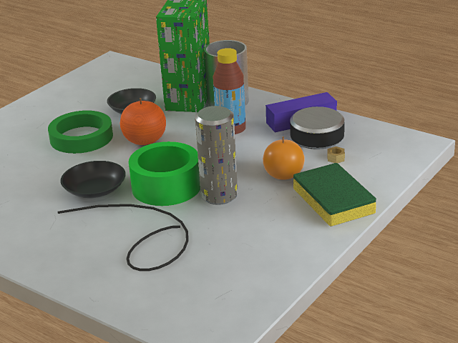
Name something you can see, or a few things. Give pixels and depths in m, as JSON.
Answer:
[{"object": "sponge", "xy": [334, 194], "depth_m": 1.267}, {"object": "can", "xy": [317, 127], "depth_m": 1.414}]

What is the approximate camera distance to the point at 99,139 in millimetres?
1457

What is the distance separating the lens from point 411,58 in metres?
3.37

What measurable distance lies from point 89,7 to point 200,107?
257.9 centimetres

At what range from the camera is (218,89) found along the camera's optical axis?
1.45 m

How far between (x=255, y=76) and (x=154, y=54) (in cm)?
45.0

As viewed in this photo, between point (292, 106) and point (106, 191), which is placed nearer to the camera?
point (106, 191)

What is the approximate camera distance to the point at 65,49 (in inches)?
141.85

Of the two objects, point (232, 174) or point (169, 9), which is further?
point (169, 9)

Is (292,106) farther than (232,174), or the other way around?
(292,106)

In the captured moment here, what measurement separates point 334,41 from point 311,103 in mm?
2110

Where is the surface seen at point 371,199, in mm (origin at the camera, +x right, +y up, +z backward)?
(193, -37, -1252)

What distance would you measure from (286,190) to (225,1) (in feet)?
9.03

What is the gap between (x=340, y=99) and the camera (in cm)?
311.0

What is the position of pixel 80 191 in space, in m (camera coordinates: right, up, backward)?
(-0.217, -0.029, -1.347)

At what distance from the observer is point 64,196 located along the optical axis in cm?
134.4

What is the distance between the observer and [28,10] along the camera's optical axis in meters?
4.00

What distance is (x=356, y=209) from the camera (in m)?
1.25
